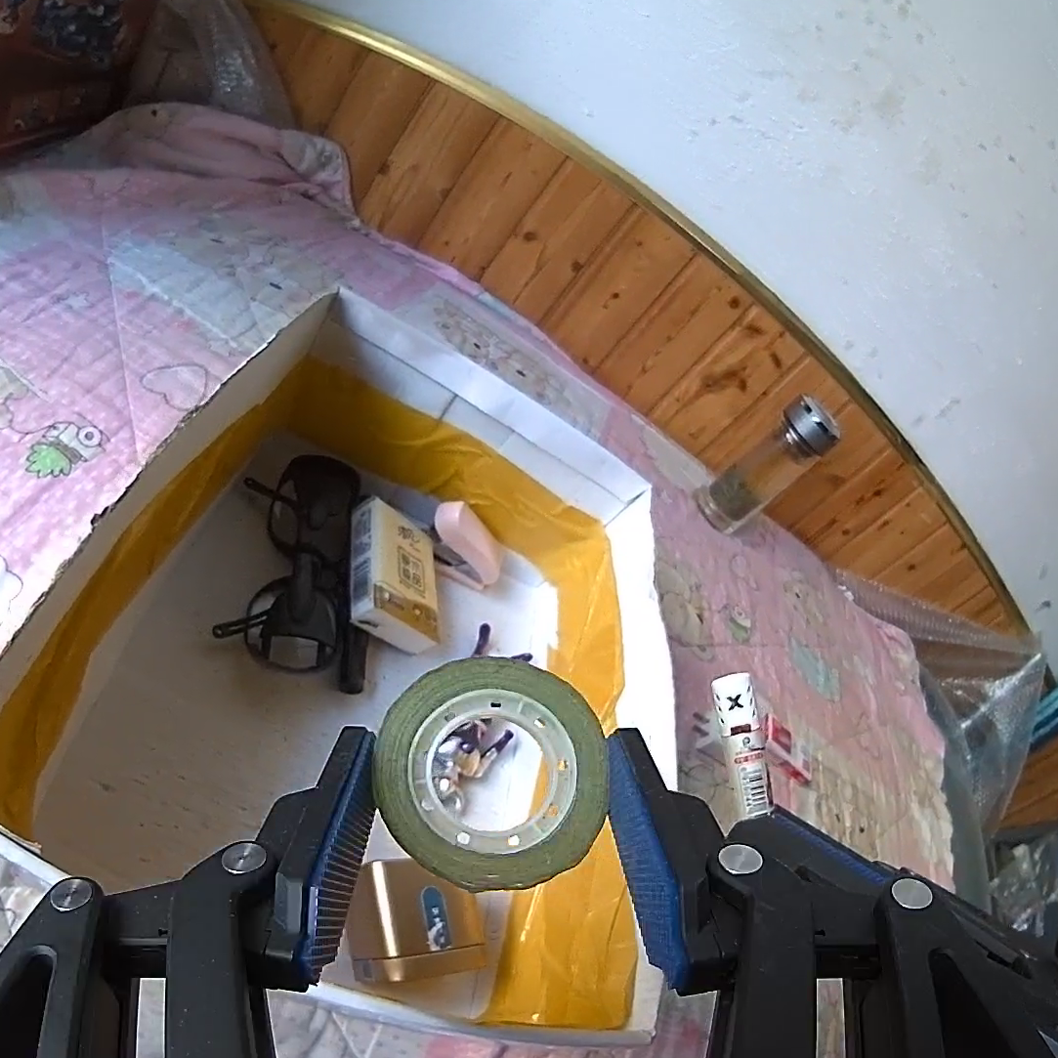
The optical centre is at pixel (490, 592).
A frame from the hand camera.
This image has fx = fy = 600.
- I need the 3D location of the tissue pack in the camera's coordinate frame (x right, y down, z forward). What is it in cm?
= (-4.7, -0.4, 31.9)
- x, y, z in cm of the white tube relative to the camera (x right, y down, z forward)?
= (6.4, 3.9, 14.0)
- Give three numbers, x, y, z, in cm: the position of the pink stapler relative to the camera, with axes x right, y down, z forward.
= (-1.2, -2.8, 37.1)
